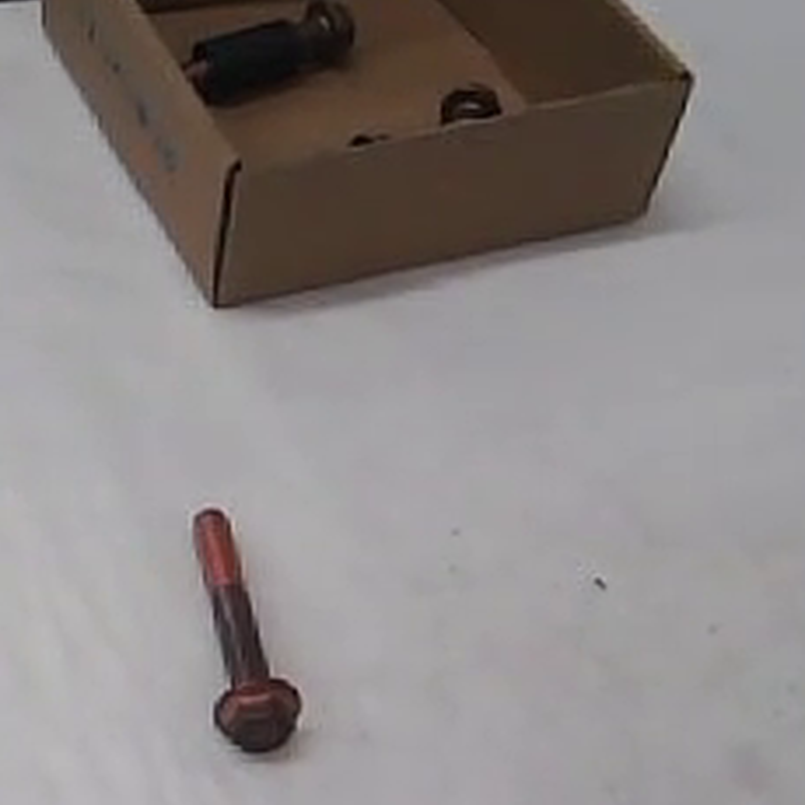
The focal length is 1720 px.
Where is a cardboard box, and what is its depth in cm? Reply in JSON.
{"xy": [449, 208], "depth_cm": 49.8}
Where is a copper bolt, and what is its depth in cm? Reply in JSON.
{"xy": [239, 624], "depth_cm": 40.7}
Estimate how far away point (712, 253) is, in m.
0.537
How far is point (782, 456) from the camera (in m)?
0.480
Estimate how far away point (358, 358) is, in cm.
48.8
